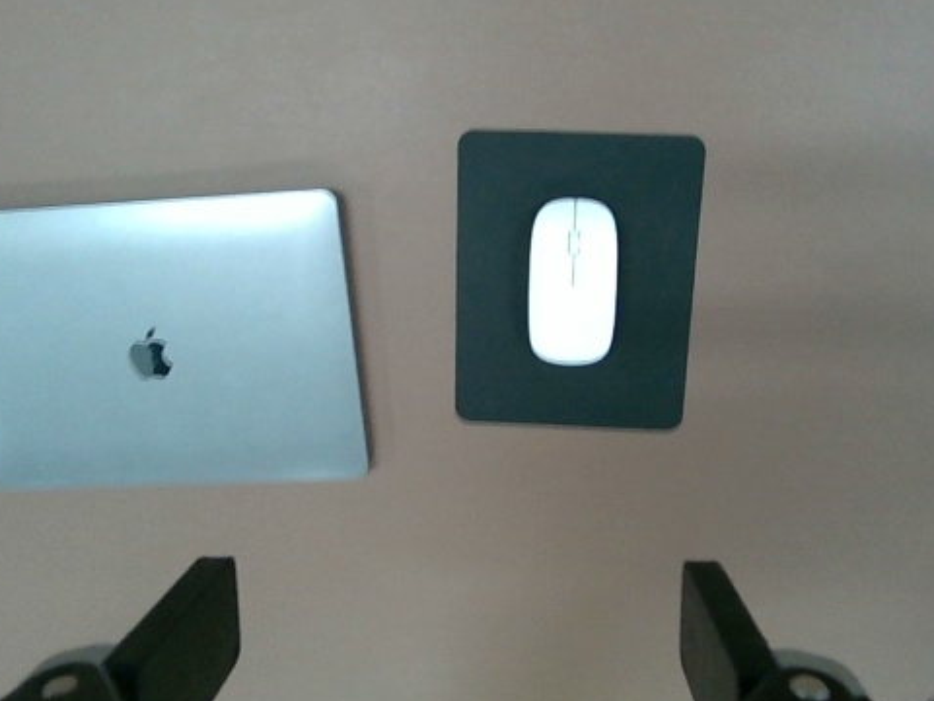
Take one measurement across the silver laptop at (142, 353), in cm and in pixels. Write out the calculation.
Real size ≈ 21.2 cm
Opposite edges: (133, 203), (151, 483)
Size in pixels = √((151 - 133)² + (483 - 203)²) = 281 px
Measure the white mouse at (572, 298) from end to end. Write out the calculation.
Real size ≈ 11.3 cm
Opposite edges: (570, 365), (575, 200)
Size in pixels = √((575 - 570)² + (365 - 200)²) = 165 px
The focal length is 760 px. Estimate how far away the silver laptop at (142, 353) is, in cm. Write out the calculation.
Distance = focal length × real size / size in pixels = 760 × 21.2 / 281 = 57.3 cm
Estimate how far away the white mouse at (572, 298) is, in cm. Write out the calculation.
Distance = focal length × real size / size in pixels = 760 × 11.3 / 165 = 52.0 cm
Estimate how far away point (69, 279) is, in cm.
53.5
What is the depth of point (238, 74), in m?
0.500
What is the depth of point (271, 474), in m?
0.566
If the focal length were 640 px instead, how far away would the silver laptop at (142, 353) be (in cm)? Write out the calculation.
Distance = focal length × real size / size in pixels = 640 × 21.2 / 281 = 48.3 cm
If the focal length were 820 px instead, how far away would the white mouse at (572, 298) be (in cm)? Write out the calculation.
Distance = focal length × real size / size in pixels = 820 × 11.3 / 165 = 56.2 cm
